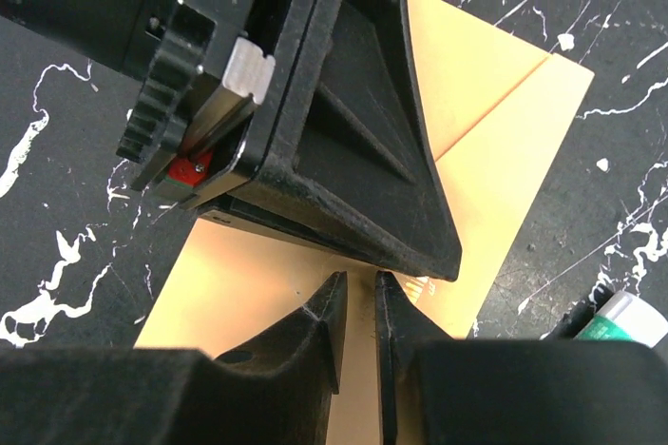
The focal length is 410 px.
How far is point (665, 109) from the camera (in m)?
0.155
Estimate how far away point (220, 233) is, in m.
0.155
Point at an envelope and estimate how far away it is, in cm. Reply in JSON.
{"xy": [502, 89], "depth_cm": 15.5}
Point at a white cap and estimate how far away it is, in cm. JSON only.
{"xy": [630, 313], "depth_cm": 13.7}
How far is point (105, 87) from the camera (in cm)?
15.8
